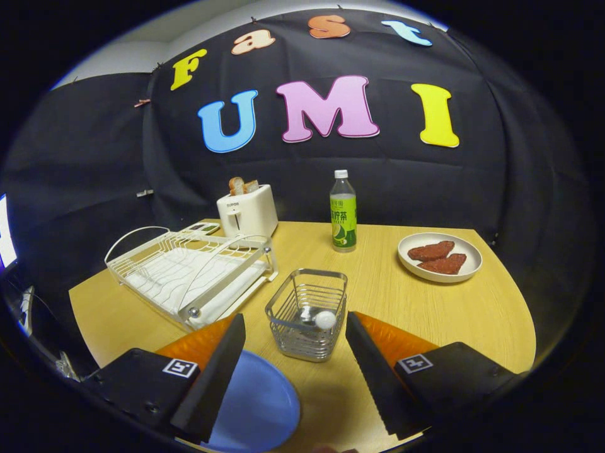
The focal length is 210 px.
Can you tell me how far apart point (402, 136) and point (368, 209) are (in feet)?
1.04

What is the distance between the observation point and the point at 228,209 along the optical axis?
1.640 feet

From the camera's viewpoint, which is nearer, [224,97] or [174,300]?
[174,300]

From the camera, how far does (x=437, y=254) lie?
37.0 cm

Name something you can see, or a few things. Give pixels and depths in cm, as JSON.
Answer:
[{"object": "desk", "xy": [454, 320], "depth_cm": 20.8}, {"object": "white toaster", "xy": [246, 213], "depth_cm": 50.3}]

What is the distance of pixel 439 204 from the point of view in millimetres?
611

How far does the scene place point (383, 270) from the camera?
0.38 m

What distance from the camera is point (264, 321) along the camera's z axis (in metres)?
0.28

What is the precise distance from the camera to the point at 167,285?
0.38m

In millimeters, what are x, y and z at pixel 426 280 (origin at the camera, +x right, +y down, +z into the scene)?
(229, 112, 318)

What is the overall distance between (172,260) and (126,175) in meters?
0.74

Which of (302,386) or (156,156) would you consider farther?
(156,156)

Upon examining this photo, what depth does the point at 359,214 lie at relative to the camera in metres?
0.71

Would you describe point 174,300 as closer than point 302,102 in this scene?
Yes

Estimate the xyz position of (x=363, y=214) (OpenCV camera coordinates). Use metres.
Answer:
(0.214, -0.051, 0.702)

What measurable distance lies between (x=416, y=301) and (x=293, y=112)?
72.7cm

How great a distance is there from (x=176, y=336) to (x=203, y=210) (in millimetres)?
800

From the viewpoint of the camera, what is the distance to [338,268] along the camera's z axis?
1.357ft
